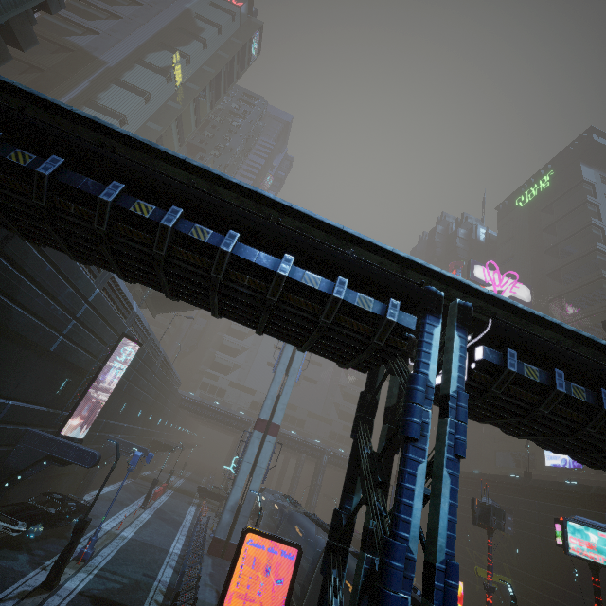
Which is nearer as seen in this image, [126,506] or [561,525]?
[561,525]

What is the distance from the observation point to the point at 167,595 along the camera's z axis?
15.3 m

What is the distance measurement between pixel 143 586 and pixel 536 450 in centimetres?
5486

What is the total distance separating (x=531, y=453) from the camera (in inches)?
1874

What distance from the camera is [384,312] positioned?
7.02 meters

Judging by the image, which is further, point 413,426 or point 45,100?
point 45,100

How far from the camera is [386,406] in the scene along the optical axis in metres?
8.98

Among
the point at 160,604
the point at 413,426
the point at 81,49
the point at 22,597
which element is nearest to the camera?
the point at 413,426

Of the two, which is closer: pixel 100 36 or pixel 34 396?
pixel 34 396

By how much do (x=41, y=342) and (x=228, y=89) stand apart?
66.1m

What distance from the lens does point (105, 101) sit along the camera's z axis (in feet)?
134

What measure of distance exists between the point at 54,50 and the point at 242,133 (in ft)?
123

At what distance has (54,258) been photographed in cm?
1208

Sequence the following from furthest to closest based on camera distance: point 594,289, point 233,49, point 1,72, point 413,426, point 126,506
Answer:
1. point 233,49
2. point 594,289
3. point 1,72
4. point 126,506
5. point 413,426

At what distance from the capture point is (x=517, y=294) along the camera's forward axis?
193 feet

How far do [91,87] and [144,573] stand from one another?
179 ft

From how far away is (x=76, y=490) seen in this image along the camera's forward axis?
922 inches

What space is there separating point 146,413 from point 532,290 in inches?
2757

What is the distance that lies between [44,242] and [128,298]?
43.7ft

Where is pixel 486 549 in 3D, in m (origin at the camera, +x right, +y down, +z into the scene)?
(19.56, 26.33, 32.34)

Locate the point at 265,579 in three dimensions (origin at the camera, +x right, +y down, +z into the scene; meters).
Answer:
(-2.35, 17.41, 19.05)

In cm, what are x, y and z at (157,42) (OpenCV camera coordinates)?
(-2329, -4181, 4856)

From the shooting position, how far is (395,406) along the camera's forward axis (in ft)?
29.0
